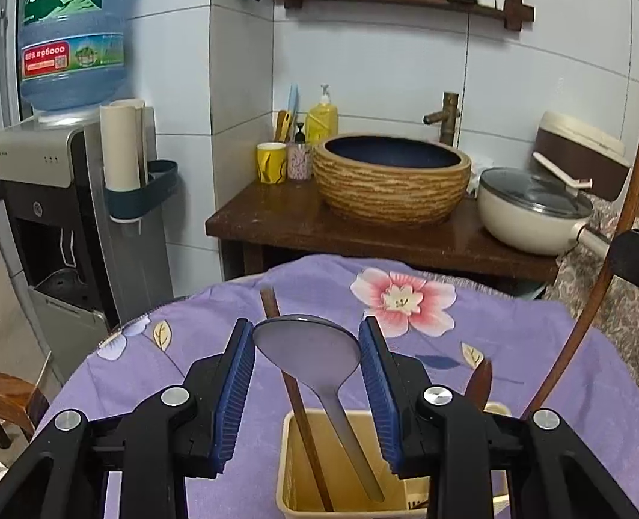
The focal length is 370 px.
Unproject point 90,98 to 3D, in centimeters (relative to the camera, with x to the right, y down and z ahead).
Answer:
(-48.5, -33.3, 61.6)

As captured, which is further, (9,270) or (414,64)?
(414,64)

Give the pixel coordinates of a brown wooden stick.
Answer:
[303,423]

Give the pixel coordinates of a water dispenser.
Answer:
[69, 201]

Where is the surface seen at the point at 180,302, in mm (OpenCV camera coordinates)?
(-201, 65, 509)

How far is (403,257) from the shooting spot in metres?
0.738

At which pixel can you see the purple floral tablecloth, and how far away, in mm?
[520, 351], 448 mm

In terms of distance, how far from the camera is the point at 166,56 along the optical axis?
694 millimetres

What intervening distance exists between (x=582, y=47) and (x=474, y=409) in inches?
49.63

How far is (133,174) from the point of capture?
0.626 m

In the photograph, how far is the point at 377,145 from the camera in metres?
0.989

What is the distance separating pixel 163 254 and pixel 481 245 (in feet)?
2.629

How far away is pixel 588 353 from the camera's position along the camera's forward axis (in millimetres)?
420

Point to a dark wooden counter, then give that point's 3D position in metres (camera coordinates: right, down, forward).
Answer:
(285, 225), at (-0.074, -0.075, 0.804)

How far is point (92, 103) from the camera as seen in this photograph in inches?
24.82

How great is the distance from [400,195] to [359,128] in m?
0.455

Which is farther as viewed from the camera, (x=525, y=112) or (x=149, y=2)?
(x=525, y=112)

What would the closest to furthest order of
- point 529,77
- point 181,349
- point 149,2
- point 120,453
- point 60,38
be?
point 120,453 < point 181,349 < point 60,38 < point 149,2 < point 529,77

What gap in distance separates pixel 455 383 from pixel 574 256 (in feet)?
1.645

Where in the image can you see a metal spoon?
(309, 351)

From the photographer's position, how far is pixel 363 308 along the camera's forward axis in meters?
0.534

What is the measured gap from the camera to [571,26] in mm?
762

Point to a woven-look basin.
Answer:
(391,177)
